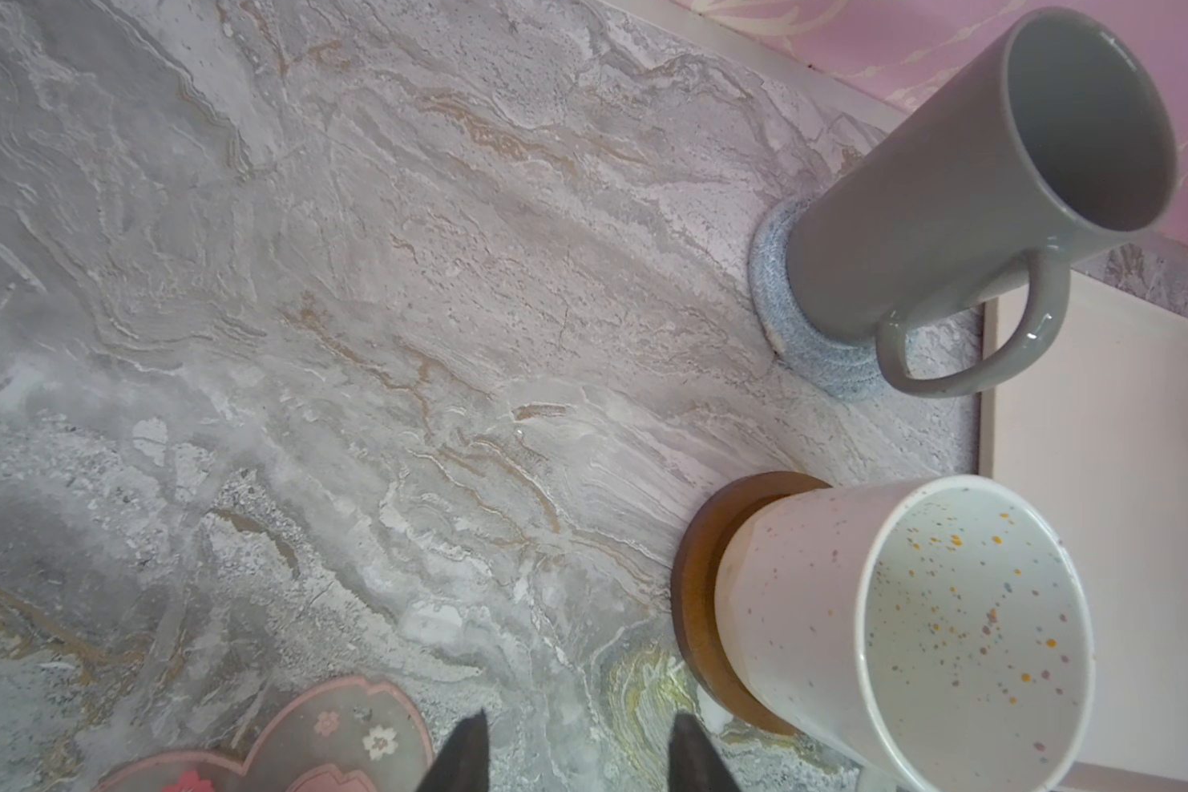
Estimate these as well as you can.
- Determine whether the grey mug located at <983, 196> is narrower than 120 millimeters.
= yes
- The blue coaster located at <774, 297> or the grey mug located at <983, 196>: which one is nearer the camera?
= grey mug
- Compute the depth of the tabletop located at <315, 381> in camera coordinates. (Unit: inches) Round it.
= 9
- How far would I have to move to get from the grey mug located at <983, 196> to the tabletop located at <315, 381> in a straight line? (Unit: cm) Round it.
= 25
